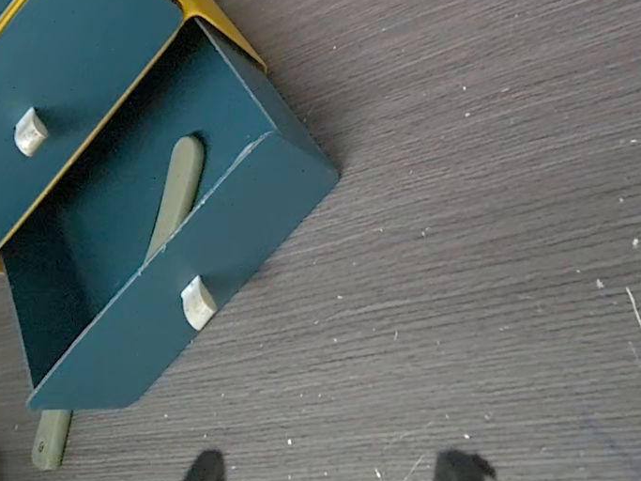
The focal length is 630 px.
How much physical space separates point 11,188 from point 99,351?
0.313 ft

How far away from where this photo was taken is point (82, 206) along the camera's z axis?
464mm

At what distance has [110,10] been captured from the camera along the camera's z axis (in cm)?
30.3

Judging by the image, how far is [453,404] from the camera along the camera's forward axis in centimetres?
29.1

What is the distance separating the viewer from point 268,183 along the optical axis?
318 millimetres

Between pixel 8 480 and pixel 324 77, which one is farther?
pixel 8 480

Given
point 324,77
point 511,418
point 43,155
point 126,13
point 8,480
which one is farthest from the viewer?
point 8,480

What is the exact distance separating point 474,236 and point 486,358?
2.01 inches

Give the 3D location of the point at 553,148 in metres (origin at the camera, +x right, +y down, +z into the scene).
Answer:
(0.108, -0.041, 0.286)

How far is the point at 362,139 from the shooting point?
34.9 centimetres

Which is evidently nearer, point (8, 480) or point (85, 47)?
point (85, 47)

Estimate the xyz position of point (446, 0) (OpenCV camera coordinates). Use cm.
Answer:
(7.1, -12.6, 33.6)

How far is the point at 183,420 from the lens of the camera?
14.94 inches

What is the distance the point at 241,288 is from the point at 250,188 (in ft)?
0.26

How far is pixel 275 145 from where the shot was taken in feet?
0.99

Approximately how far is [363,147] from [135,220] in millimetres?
172

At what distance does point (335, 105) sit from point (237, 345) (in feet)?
0.45

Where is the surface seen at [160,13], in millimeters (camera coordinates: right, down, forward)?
(-83, -111, 318)

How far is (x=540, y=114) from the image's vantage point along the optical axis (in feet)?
0.96

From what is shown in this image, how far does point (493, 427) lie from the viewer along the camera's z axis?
27.9 cm

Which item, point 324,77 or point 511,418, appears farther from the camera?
point 324,77

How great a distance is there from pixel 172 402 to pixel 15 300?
0.10m

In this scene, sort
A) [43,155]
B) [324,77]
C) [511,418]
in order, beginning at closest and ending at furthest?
[511,418]
[43,155]
[324,77]
